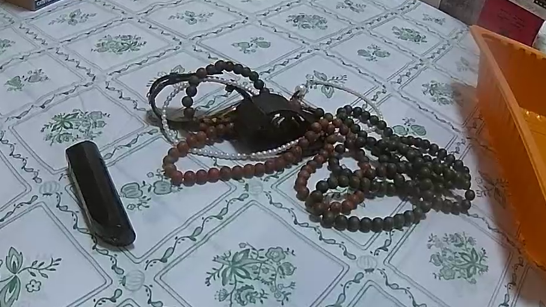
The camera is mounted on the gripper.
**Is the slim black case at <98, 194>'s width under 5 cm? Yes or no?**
Yes.

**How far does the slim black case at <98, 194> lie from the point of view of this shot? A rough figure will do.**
Approximately 24 cm.

